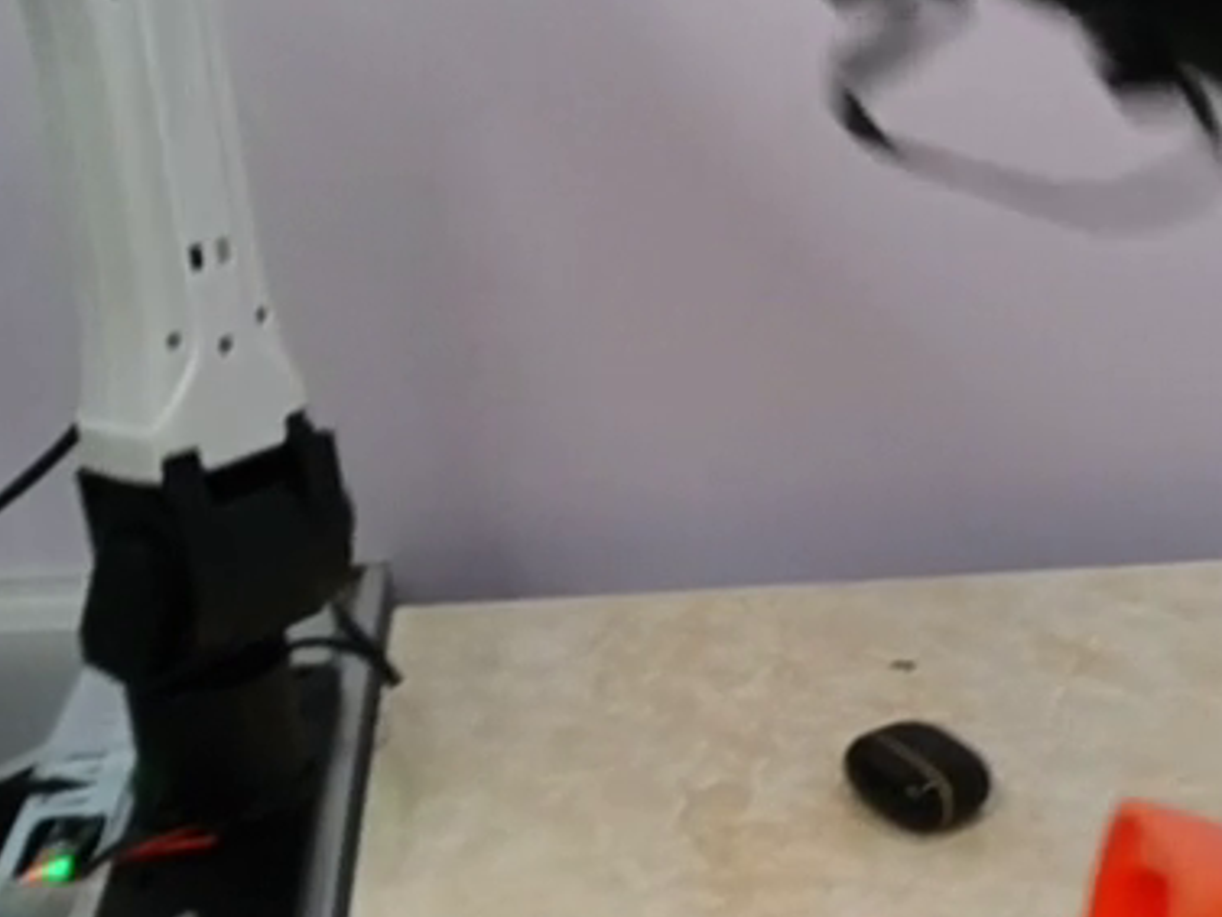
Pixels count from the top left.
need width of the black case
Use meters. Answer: 0.055
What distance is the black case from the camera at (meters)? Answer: 0.600
